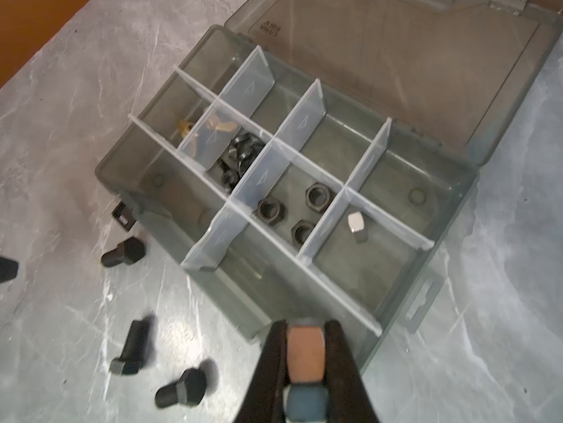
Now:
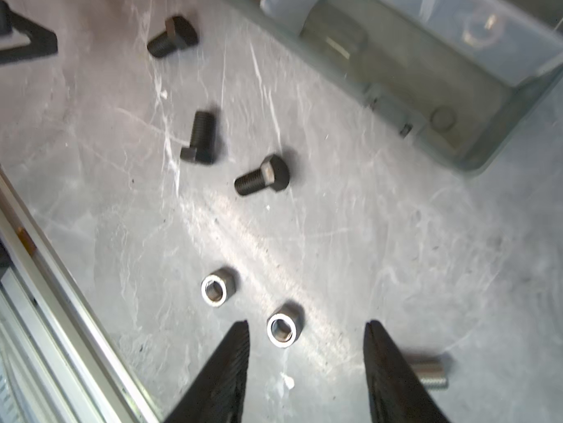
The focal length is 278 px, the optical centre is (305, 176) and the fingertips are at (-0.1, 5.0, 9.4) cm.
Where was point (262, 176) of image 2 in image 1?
[176, 395]
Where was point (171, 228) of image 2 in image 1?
out of view
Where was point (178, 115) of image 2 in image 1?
[118, 317]
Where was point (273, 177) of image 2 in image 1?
[186, 398]
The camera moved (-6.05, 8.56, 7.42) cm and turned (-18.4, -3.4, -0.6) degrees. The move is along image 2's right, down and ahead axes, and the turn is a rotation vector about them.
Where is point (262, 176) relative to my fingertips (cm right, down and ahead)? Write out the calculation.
Same point in image 1: (176, 395)
Lens distortion: small, but non-square pixels can throw off triangulation
Depth by eye ~ 20.5 cm
Right of the camera = (x - centre x) * depth / focal length = (262 - 305) * 20.5 / 278 = -3.2 cm
Down from the camera = (y - centre y) * depth / focal length = (176 - 176) * 20.5 / 278 = 0.0 cm
Offset = (right, down, depth) - fingertips = (-3.2, 0.0, 20.5) - (-0.1, 5.0, 9.4) = (-3.1, -5.0, 11.1) cm
If I closed now, would that point be between the fingertips? no
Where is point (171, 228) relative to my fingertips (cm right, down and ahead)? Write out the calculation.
Same point in image 1: out of view, so can't triangulate
Depth by eye ~ 24.7 cm
Right of the camera ~ -11.9 cm
Down from the camera ~ 4.3 cm
Offset = (right, down, depth) - fingertips = (-11.9, 4.3, 24.7) - (-0.1, 5.0, 9.4) = (-11.8, -0.7, 15.3) cm
If I closed now, would that point be between the fingertips? no
